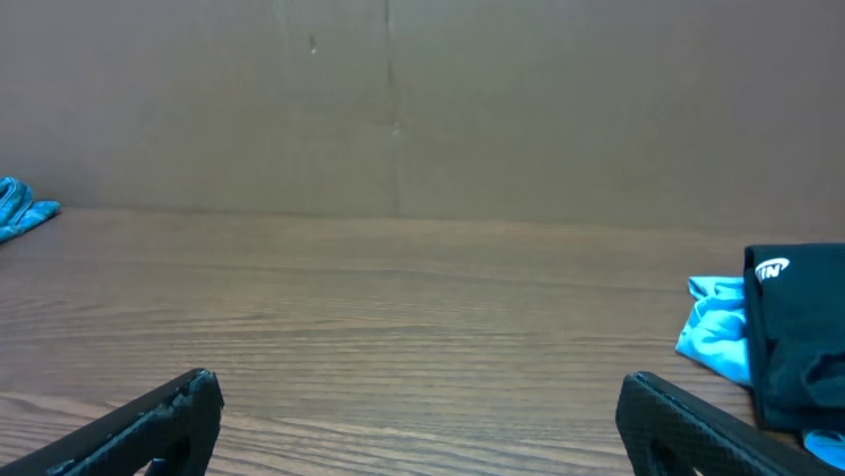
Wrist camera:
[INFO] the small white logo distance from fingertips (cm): 38.3
